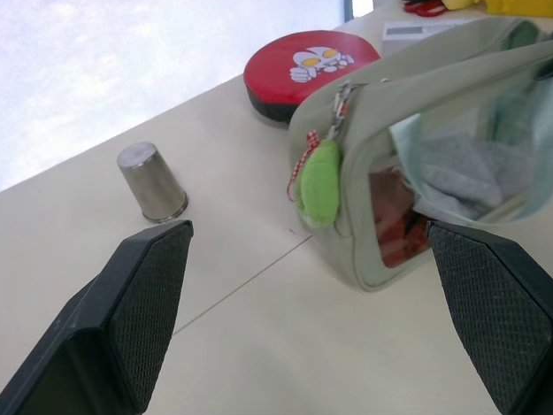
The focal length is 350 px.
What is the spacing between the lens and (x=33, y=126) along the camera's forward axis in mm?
700

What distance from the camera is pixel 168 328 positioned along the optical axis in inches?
3.24

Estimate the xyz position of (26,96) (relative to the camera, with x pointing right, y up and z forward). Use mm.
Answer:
(-471, 209, 665)

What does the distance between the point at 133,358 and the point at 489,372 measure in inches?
2.85

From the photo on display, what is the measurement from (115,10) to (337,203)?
0.68 metres

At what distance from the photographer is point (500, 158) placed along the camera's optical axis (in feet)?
0.87

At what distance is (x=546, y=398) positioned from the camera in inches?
2.41

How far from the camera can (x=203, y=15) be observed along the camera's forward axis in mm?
801

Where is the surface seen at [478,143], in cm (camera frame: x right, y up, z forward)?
(14.9, 4.7, 25.8)

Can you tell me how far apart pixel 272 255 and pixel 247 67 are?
0.31 metres

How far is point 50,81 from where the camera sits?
0.68 metres

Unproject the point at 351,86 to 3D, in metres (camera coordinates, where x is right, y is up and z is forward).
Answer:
(0.053, 0.086, 0.249)

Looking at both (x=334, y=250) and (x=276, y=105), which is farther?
(x=276, y=105)

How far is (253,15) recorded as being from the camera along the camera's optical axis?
88.8cm

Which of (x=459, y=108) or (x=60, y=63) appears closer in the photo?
(x=459, y=108)

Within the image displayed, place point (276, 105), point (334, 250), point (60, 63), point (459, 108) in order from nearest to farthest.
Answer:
point (459, 108) → point (334, 250) → point (276, 105) → point (60, 63)

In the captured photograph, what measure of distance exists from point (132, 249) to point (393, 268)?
26.8 centimetres

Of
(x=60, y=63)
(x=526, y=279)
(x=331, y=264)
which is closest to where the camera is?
(x=526, y=279)

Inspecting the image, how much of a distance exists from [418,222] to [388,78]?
11.6cm

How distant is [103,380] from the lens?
0.205 feet

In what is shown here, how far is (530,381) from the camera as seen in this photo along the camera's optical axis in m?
0.06

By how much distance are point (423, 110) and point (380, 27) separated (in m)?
0.61

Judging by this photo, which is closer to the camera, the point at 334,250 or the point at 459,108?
the point at 459,108
